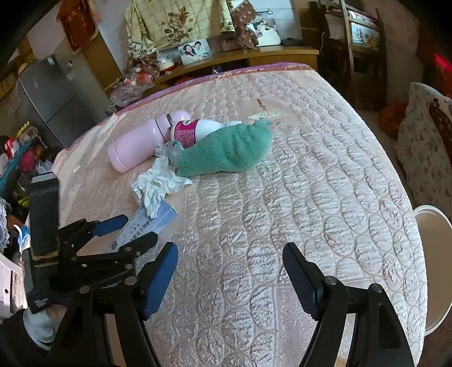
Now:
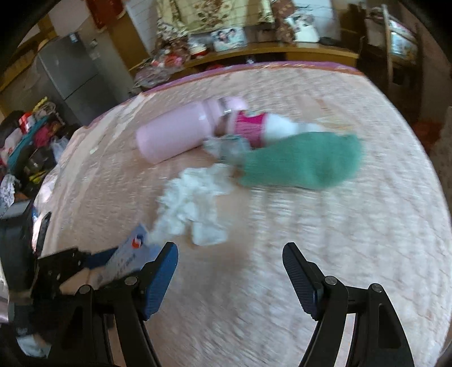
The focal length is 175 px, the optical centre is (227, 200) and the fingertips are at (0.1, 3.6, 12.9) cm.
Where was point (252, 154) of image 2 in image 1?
[182, 152]
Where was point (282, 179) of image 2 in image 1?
[206, 167]
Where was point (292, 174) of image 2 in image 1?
[212, 162]
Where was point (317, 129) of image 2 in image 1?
[235, 123]
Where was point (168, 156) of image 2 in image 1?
[133, 165]
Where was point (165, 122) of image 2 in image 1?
[128, 138]
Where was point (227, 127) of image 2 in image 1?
[171, 135]
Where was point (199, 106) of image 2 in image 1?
[153, 122]
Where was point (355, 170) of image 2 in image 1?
[267, 150]
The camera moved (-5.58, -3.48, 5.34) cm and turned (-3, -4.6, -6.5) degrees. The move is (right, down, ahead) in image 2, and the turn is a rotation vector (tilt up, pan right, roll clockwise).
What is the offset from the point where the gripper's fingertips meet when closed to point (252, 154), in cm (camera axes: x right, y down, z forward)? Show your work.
Same point in image 1: (182, 152)
Lens distortion: small
Corrected for the turn = (182, 152) rotated by (3, 4.6, 6.5) degrees = (202, 139)
Shift in x = 202 − 252 = -50 px
Pixels from centre = 202 − 227 = -25 px
Depth = (focal length × move right − pixels from centre × move ahead) ÷ shift = (175 × (-5.58) − (-25) × 5.34) ÷ (-50) = (-976.5 − (-133.5)) ÷ (-50) = -843 ÷ (-50) = 16.9 cm
Right of the camera ≈ 2.5 cm
Down from the camera ≈ -4.6 cm
From the fingertips = (right, down, depth) − fingertips = (2.5, -4.6, 16.9) − (0.1, 3.6, 12.9) = (2.4, -8.2, 4.0) cm
Would closing now pinch that exact spot? no
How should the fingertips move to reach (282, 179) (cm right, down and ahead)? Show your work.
Same point in image 1: (206, 167)
Lens distortion: small
Corrected for the turn = (206, 167) rotated by (3, 4.6, 6.5) degrees = (224, 156)
Shift in x = 224 − 282 = -58 px
Pixels from centre = 224 − 227 = -3 px
Depth = (focal length × move right − pixels from centre × move ahead) ÷ shift = (175 × (-5.58) − (-3) × 5.34) ÷ (-58) = (-976.5 − (-16.02)) ÷ (-58) = -960.48 ÷ (-58) = 16.6 cm
Right of the camera ≈ 5.4 cm
Down from the camera ≈ -2.1 cm
From the fingertips = (right, down, depth) − fingertips = (5.4, -2.1, 16.6) − (0.1, 3.6, 12.9) = (5.3, -5.7, 3.7) cm
Would closing now pinch that exact spot? no
